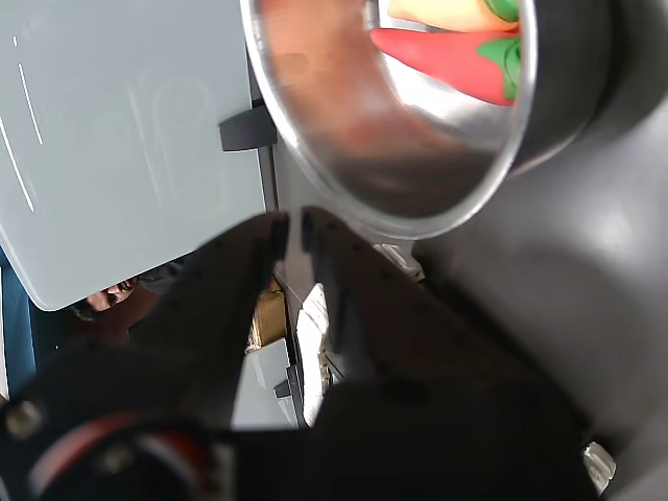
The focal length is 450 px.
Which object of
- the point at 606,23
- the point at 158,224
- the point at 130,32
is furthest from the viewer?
the point at 158,224

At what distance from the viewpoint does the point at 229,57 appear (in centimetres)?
46.1

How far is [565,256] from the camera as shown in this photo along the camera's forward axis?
24.0cm

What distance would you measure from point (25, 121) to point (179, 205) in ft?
0.762

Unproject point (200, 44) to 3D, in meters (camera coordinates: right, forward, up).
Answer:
(-0.134, 0.435, 0.229)

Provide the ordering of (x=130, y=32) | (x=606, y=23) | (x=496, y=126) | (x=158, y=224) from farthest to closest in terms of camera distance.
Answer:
(x=158, y=224) > (x=130, y=32) > (x=496, y=126) > (x=606, y=23)

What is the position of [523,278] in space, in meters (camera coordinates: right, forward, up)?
(0.135, 0.279, -0.017)

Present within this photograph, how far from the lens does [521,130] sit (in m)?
0.124

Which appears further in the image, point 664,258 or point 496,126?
point 496,126

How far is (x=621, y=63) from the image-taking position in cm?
15.7

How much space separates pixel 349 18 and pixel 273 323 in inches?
23.31

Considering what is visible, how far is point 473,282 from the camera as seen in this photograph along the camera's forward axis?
0.327m

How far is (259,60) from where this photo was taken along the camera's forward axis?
10.54 inches

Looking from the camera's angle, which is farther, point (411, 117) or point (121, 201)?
point (121, 201)

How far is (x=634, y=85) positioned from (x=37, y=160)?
524 millimetres

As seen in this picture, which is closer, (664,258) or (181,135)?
(664,258)

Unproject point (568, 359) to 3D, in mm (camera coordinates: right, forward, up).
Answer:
(167, 261, -72)

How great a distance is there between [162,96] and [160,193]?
0.403ft

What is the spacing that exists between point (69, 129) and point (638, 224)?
0.506m

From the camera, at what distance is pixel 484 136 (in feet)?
0.826

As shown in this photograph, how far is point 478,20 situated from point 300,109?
133mm

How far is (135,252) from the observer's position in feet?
1.765

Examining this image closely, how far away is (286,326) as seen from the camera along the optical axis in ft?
2.640
